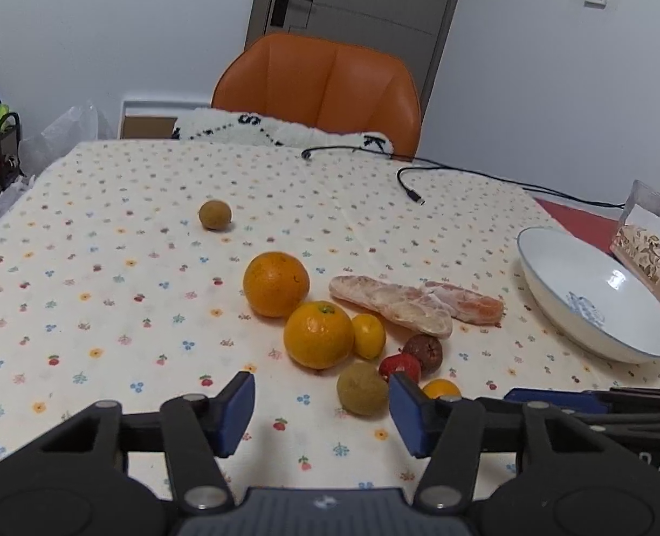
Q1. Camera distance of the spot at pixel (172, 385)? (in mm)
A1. 192 mm, roughly.

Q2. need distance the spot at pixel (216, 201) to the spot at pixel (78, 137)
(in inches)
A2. 52.3 in

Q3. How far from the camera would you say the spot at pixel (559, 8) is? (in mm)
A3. The depth is 976 mm.

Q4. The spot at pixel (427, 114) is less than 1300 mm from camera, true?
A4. No

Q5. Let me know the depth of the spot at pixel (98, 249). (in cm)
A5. About 26.9 cm.

